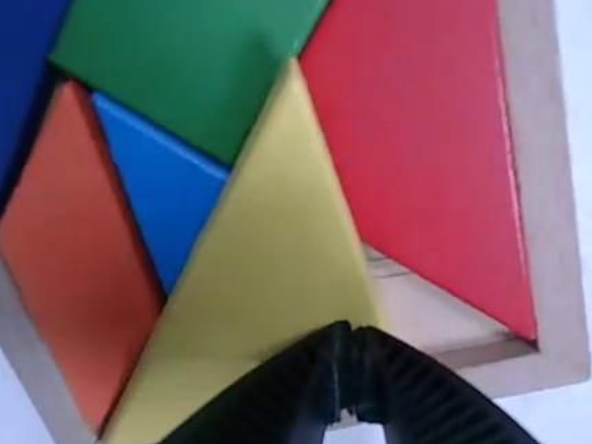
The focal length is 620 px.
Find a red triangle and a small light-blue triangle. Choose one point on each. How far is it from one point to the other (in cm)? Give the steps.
Red triangle: at (422, 116), depth ~ 10.7 cm
Small light-blue triangle: at (161, 186), depth ~ 11.1 cm
Difference across the image ~ 4.8 cm
Depth difference = 11.1 - 10.7 = 0.4 cm
Straight-line distance = sqrt(difference across the image**2 + depth difference**2) = sqrt(4.8**2 + 0.4**2) = 4.8 cm
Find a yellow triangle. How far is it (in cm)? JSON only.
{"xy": [271, 281], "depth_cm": 11.9}
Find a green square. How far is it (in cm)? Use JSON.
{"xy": [188, 35], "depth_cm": 10.0}
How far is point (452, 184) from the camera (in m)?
0.112
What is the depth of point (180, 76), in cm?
10.3
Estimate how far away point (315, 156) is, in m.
0.108
